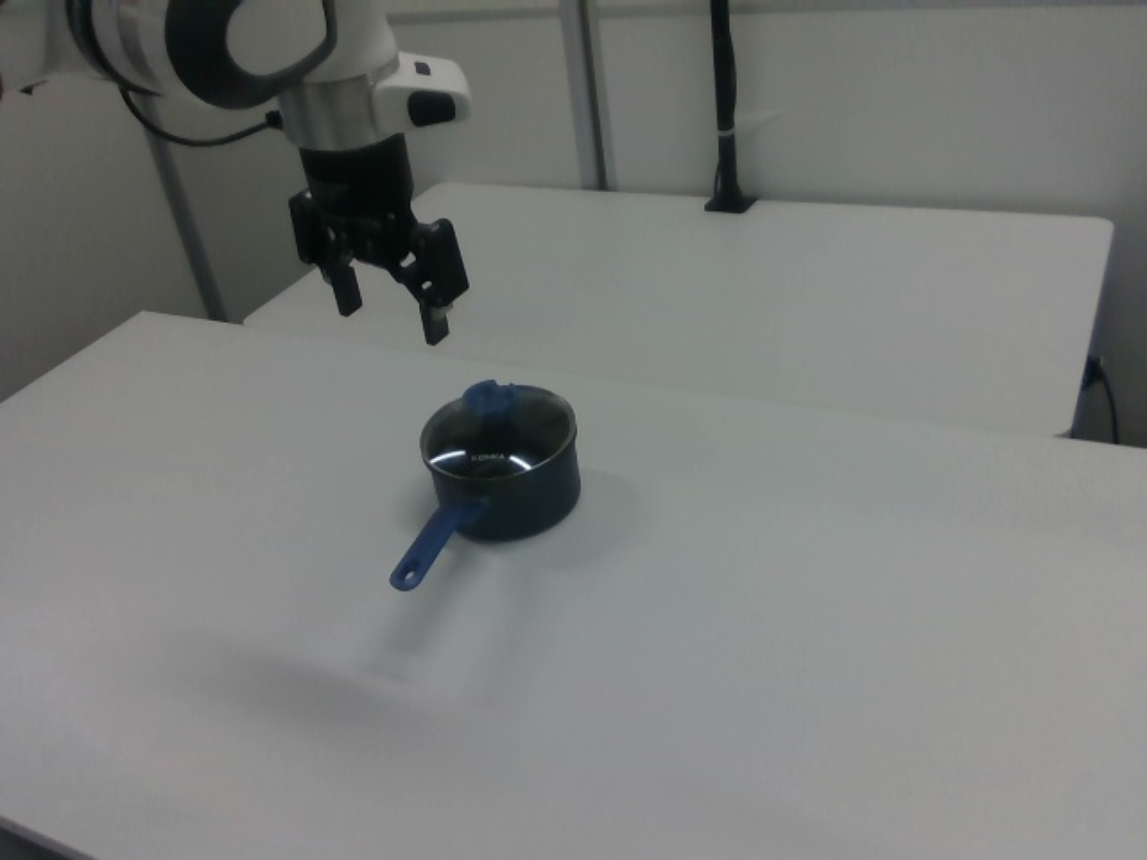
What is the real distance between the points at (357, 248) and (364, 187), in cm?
7.4
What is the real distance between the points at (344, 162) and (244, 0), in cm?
15.3
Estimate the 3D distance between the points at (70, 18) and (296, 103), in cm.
14.0
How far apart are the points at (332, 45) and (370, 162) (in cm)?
8.9
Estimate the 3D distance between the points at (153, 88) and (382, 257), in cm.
20.3
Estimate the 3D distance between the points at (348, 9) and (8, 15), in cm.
19.6
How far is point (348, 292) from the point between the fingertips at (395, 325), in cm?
4.8
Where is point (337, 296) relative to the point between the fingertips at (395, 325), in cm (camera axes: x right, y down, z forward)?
-4.7, -2.3, 0.1
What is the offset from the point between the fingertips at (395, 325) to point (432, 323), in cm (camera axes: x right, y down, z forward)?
3.5, 0.2, -3.9
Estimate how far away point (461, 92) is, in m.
0.74
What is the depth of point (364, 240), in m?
0.81
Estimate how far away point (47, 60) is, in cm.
66.1
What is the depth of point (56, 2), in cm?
65.3
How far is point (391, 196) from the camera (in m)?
0.78
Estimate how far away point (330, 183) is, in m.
0.76
